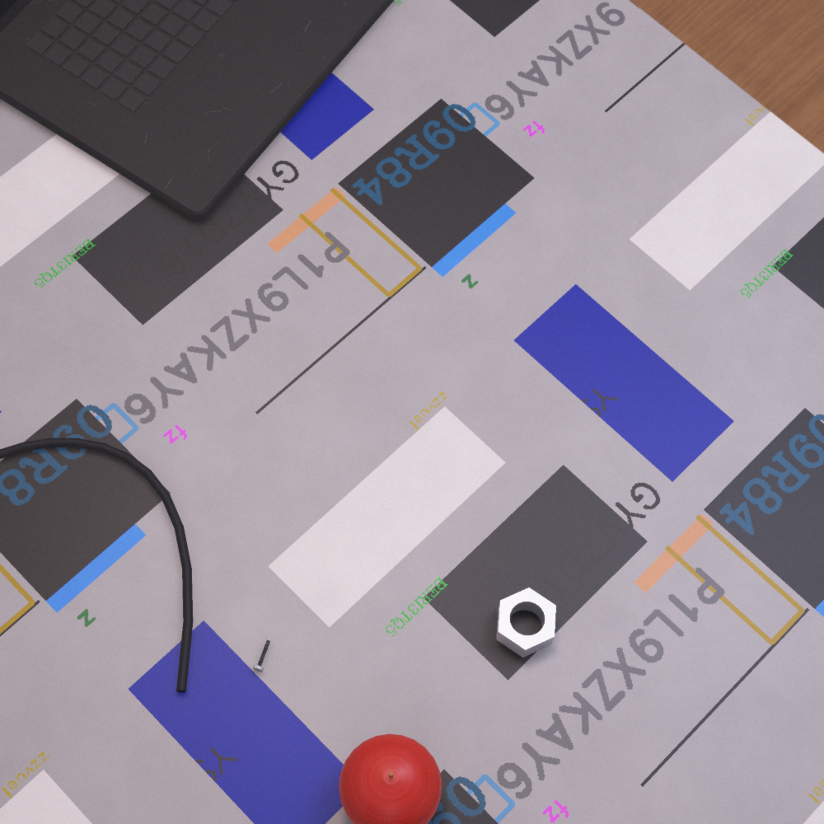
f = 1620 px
Relative to the nut at pixel (534, 606), how far back does the surface at (19, 16) sit?
A. 0.34 m
B. 0.19 m

B.

How far is the surface at (306, 28) from where the picture was taken?
A. 0.71 m
B. 1.32 m

B.

How far is the surface at (178, 189) to the nut at pixel (534, 606)?
A. 0.43 m
B. 0.25 m
C. 0.15 m
D. 0.73 m

A.

Depth estimate for the surface at (91, 111), please.
A. 0.69 m
B. 1.28 m

B.

Estimate how far from the lens the surface at (376, 353) is.
A. 0.64 m
B. 1.21 m

B.

